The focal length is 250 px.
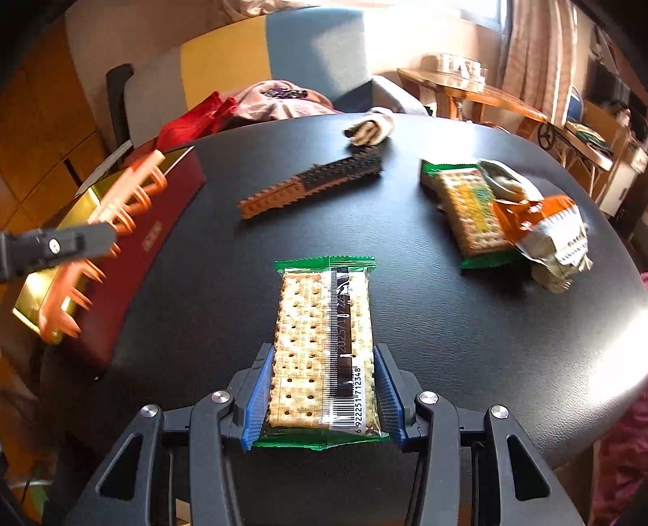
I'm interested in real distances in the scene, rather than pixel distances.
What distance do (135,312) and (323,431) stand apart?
7.65 inches

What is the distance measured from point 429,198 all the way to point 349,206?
0.272ft

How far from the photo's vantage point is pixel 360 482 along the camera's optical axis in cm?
10.1

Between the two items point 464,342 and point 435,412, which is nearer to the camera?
point 435,412

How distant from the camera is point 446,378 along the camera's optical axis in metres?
0.13

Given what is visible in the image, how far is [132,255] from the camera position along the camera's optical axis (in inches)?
6.89

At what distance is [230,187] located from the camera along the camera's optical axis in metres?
0.27

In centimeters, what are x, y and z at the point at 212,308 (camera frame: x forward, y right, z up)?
(17.4, -8.3, -1.8)

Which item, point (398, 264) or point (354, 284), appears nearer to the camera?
point (354, 284)

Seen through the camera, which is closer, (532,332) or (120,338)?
(532,332)

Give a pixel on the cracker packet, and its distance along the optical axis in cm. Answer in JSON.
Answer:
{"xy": [324, 347], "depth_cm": 11.2}

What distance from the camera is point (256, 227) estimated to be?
22.0cm

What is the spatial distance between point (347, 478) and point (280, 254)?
0.17 metres

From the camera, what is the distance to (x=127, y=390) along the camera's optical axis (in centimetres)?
13.6

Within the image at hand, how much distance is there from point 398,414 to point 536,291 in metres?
0.18

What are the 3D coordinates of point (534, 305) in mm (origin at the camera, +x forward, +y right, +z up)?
(145, 168, -17)

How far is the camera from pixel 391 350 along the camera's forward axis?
0.14 m

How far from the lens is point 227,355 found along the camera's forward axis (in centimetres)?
15.1
